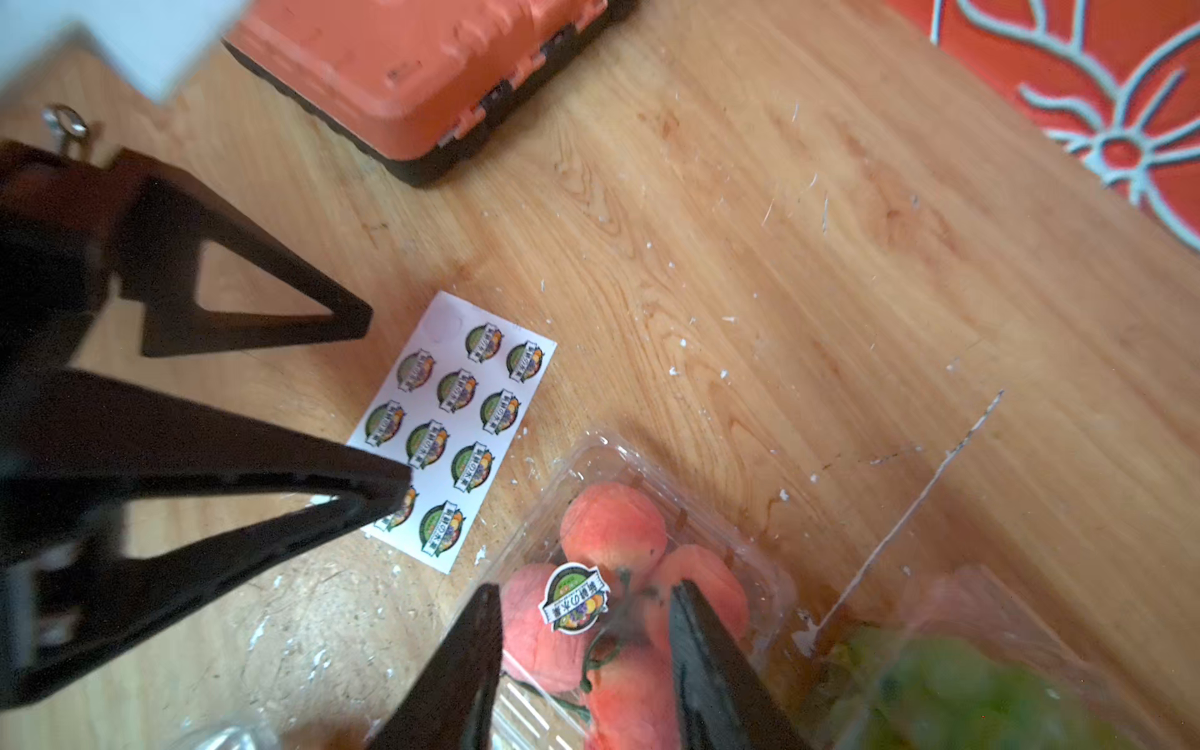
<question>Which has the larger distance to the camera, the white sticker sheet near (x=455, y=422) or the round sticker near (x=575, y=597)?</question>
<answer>white sticker sheet</answer>
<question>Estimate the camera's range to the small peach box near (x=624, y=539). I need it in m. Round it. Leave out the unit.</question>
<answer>0.17</answer>
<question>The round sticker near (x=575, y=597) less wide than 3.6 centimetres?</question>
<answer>Yep.</answer>
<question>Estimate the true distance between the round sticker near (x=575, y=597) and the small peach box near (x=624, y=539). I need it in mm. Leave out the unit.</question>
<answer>27</answer>
